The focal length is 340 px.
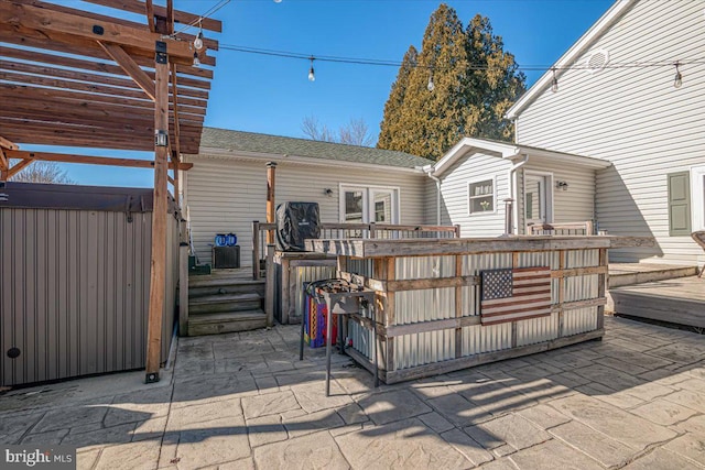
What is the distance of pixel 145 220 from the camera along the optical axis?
3.30 meters

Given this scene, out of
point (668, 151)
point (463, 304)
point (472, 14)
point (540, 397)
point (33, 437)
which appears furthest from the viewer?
point (472, 14)

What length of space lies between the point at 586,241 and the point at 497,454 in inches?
110

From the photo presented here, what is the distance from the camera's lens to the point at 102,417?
240 centimetres

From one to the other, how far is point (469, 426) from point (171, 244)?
3705 millimetres

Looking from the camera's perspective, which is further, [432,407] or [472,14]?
[472,14]

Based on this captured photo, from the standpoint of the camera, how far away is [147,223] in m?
3.31

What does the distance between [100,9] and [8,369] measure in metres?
3.39

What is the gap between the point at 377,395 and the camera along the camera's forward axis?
273cm

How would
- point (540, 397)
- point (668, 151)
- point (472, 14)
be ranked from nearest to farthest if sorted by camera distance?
point (540, 397) → point (668, 151) → point (472, 14)

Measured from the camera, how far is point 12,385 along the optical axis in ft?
9.61

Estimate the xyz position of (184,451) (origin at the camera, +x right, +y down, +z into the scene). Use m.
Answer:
(-1.01, 1.30, 2.01)

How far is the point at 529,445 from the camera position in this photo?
2068mm

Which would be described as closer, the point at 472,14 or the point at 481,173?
the point at 481,173

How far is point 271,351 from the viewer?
3832 millimetres

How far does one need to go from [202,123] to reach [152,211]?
8.27 feet

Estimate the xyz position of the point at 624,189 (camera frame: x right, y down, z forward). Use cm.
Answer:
(660, -110, 817)

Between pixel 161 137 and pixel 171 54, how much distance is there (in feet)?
2.49

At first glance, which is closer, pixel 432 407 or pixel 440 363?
pixel 432 407

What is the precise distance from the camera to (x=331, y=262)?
5.28 meters

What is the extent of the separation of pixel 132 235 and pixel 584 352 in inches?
192

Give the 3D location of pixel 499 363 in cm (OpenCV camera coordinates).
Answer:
(149, 130, 340)

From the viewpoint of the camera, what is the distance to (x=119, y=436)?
7.14ft
